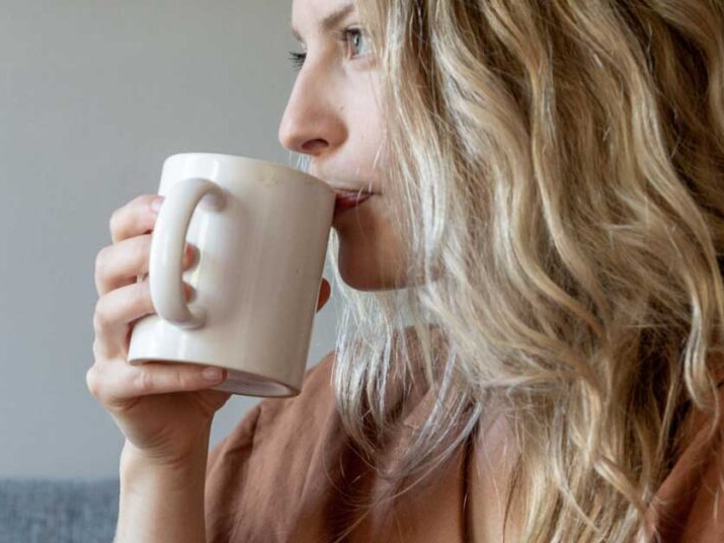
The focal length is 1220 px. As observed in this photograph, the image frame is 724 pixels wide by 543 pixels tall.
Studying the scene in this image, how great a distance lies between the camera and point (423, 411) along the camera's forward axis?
3.28 ft

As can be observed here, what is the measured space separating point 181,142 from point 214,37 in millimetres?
140

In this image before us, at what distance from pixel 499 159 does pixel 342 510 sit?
34cm

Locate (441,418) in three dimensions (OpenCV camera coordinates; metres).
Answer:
(0.06, 0.12, 0.97)

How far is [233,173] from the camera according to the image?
2.43 ft

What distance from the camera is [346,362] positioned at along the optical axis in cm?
106

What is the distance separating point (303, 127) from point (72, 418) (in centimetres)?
85

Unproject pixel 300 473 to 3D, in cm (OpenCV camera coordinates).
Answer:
(-5, 17, 102)

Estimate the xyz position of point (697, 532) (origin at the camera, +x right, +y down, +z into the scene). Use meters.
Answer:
(0.20, 0.16, 0.73)

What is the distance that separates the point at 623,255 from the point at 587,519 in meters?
0.17

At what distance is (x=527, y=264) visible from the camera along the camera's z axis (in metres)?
0.78

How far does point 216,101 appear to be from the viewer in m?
1.56

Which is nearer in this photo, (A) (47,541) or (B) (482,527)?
(B) (482,527)

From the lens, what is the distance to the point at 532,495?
82 cm

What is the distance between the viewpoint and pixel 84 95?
1.54 meters

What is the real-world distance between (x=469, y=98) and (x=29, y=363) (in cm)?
92

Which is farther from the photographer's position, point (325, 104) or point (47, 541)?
point (47, 541)

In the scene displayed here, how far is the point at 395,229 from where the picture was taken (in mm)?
841

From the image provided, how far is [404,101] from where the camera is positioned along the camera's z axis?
816 millimetres

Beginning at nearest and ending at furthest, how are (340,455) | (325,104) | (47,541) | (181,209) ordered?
(181,209) → (325,104) → (340,455) → (47,541)

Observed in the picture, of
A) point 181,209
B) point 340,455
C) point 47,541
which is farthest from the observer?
point 47,541

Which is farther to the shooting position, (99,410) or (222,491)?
(99,410)

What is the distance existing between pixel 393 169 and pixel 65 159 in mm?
806
